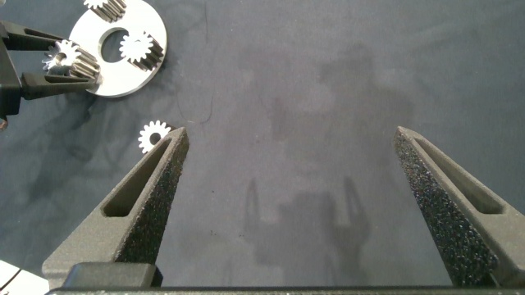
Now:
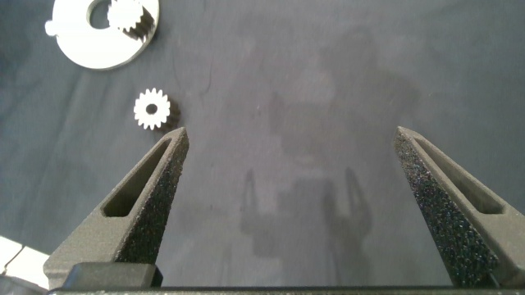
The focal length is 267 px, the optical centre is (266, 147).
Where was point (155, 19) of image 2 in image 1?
[163, 50]
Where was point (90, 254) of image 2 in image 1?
on the gripper
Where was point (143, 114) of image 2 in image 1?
[147, 142]
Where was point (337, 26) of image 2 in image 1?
[331, 60]
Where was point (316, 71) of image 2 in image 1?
[312, 102]
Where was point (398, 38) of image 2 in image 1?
[389, 70]
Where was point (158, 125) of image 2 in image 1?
hidden
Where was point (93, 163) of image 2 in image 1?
[98, 189]
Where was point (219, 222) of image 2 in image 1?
[219, 247]
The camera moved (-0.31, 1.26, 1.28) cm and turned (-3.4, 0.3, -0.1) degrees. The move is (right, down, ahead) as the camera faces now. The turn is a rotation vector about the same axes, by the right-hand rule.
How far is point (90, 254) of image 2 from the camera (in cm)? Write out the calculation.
Same point in image 1: it moves with the camera, so can't triangulate
Depth by eye ≈ 6.6 cm
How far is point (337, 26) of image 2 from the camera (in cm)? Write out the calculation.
Same point in image 1: (331, 60)
Lens distortion: small
Without the rotation = (331, 60) rotated by (3.4, -0.3, 0.1) degrees = (331, 42)
Parallax in y = 42 - 26 = 16 px
Pixels from centre = 42 - 147 = -105 px
Depth = (focal length * move down - pixels from centre * move ahead) / parallax = (267 * 1.26 - (-105) * 1.28) / 16 = (336.42 - (-134.4)) / 16 = 470.82 / 16 = 29.4 cm
